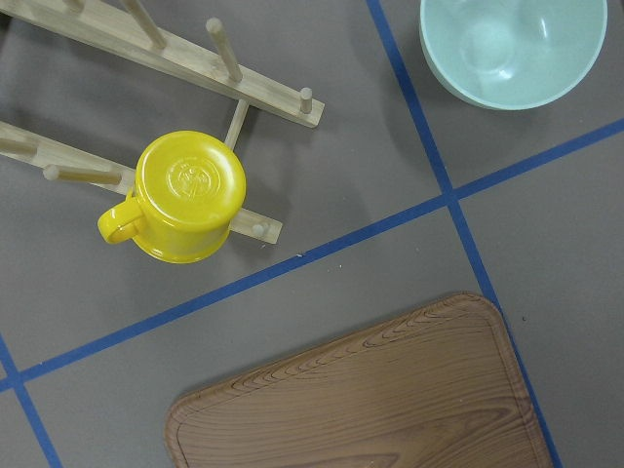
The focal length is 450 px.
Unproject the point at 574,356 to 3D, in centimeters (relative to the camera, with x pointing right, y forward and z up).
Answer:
(22.8, 39.2, -10.5)

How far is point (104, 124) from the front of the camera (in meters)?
0.373

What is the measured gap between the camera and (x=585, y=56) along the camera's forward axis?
327 millimetres

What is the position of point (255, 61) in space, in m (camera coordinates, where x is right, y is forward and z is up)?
(-0.046, 0.373, 0.143)

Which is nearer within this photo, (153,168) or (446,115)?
(153,168)

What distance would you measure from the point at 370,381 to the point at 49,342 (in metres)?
0.273

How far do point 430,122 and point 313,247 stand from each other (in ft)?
0.470

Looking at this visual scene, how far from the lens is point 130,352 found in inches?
15.18

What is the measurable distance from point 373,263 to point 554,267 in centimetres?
15.5

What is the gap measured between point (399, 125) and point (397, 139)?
0.012 metres

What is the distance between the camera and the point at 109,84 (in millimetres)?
371

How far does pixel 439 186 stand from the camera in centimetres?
38.2

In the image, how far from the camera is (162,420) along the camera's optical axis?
15.31 inches

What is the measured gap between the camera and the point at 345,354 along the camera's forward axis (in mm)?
375

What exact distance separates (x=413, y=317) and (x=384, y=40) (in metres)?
0.231

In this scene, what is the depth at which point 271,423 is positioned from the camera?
1.239 ft

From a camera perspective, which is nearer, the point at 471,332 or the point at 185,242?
the point at 185,242

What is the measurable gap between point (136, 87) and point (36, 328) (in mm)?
220

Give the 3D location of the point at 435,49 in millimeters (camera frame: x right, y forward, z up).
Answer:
(93, 340, 140)

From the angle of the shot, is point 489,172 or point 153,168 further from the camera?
point 489,172

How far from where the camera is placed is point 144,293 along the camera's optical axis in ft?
1.257
